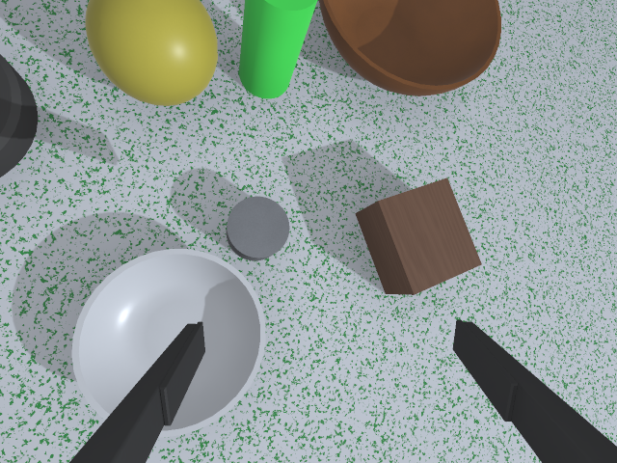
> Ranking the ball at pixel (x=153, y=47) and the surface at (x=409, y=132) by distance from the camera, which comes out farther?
surface at (x=409, y=132)
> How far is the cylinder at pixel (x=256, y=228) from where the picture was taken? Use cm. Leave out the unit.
19.6
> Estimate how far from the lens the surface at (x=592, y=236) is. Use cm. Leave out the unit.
29.2
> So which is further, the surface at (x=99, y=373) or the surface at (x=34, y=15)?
surface at (x=34, y=15)
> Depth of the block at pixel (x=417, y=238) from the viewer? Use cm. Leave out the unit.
20.6
